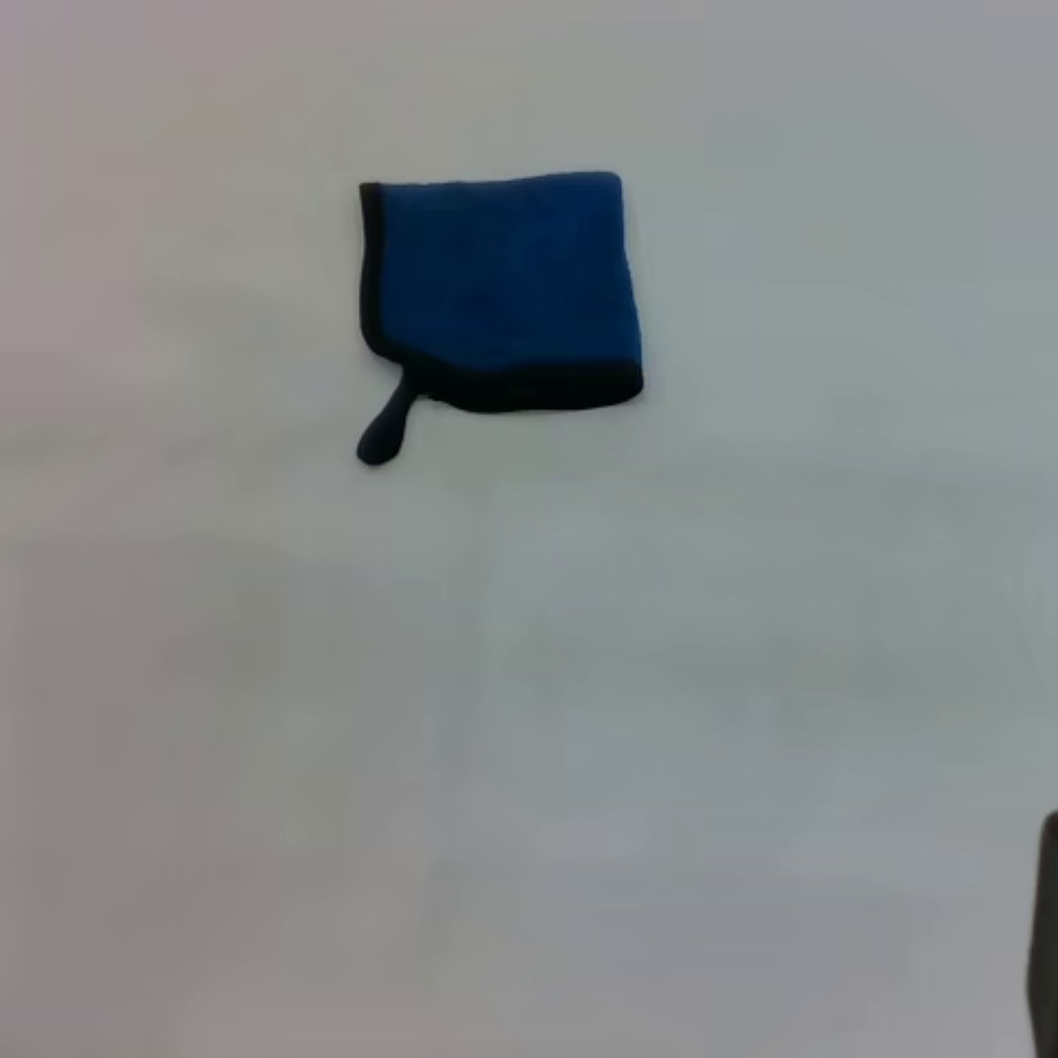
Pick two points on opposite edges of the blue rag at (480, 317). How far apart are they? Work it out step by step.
Physical size ≈ 11.3 cm
Opposite edges: (362, 324), (635, 310)
Size in the image = √((635 − 362)² + (324 − 310)²) = 273 px
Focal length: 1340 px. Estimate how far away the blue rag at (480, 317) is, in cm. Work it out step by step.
Depth = focal length × physical size / size in the image = 1340 × 11.3 / 273 = 55.5 cm
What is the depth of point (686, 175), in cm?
61.2
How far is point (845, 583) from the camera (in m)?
0.518
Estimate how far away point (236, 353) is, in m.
0.552
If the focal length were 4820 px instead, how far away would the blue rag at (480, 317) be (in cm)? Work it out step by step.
Depth = focal length × physical size / size in the image = 4820 × 11.3 / 273 = 199.5 cm
